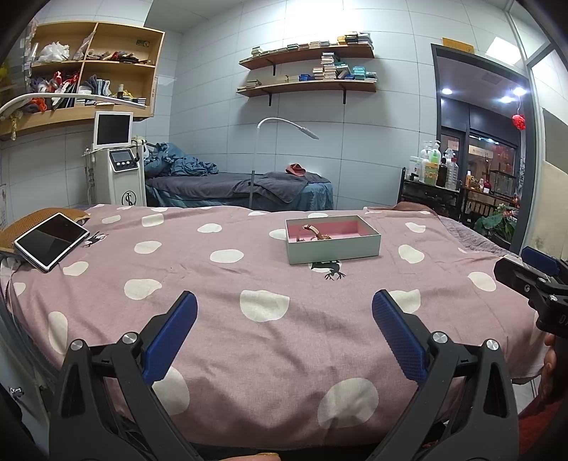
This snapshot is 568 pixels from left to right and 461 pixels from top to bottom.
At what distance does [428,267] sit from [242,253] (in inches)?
15.44

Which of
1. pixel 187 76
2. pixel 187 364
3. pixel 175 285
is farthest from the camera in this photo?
pixel 187 76

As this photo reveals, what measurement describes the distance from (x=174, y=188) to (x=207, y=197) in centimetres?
40.4

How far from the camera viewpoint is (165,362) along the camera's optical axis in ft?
0.222

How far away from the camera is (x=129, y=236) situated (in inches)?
18.94

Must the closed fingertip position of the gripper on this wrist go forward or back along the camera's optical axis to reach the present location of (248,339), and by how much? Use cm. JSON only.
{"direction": "forward", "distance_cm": 10.2}

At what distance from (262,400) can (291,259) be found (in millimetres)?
296

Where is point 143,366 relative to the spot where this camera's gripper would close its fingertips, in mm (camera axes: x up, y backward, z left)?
(-14, 76, 50)

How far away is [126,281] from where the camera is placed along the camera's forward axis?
0.300 meters

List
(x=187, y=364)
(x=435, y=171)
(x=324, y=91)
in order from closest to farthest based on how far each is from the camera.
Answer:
(x=187, y=364)
(x=435, y=171)
(x=324, y=91)

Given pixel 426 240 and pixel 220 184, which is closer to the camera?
pixel 426 240

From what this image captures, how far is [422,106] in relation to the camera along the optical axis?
1173 mm

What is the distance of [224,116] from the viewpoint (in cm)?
203.5

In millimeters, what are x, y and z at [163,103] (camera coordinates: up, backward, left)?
(1740, -2311, 1652)

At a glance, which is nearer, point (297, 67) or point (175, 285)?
point (175, 285)

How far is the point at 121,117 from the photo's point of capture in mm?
1158

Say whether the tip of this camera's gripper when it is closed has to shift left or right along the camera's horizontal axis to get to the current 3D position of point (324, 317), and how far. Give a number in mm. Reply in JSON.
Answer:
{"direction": "right", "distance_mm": 51}

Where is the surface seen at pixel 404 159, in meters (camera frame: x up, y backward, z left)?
(0.512, -1.371, -0.892)

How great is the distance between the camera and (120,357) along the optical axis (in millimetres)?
51

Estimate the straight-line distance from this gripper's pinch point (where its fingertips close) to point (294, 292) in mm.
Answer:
215

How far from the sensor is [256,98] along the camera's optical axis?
1.803 meters

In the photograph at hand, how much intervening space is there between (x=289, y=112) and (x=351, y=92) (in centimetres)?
56.6

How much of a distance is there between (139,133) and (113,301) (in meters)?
2.812

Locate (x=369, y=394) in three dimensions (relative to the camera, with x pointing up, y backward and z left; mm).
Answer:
(-162, -156, -84)

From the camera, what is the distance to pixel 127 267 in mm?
345

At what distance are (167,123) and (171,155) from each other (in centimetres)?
116.8
